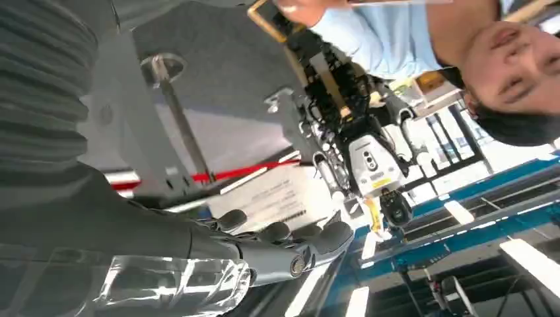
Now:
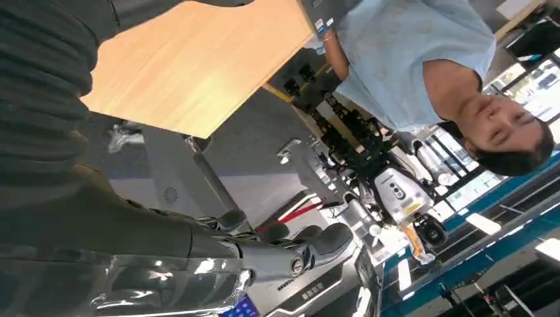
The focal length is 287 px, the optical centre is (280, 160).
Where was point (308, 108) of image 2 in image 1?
[296, 50]
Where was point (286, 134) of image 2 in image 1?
[276, 80]
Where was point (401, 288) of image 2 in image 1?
[363, 257]
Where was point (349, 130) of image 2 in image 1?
[336, 85]
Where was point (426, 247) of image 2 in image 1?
[387, 225]
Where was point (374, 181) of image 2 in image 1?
[349, 146]
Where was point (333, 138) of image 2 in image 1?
[317, 90]
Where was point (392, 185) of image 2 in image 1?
[366, 154]
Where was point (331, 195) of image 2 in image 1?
[310, 154]
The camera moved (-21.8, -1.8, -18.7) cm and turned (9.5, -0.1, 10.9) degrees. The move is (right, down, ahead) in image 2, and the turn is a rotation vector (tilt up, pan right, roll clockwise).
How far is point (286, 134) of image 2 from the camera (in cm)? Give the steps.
In image 1: (276, 80)
Lens distortion: small
Without the rotation = (276, 80) rotated by (-9.5, 0.1, -10.9) degrees = (266, 131)
Shift in x = 266 - 286 = -20 px
Pixels from centre = 266 - 280 = -14 px
Depth = (focal length × move right - pixels from centre × move ahead) / shift = (287 × (-21.8) - (-14) × (-18.7)) / (-20) = (-6256.6 - 261.8) / (-20) = -6518.4 / (-20) = 325.9 cm
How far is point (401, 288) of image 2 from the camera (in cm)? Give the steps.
In image 1: (363, 257)
Lens distortion: small
Without the rotation = (363, 257) rotated by (-9.5, 0.1, -10.9) degrees = (392, 294)
Shift in x = 392 - 401 = -9 px, too small to triangulate
Depth by eye ≈ 402.2 cm
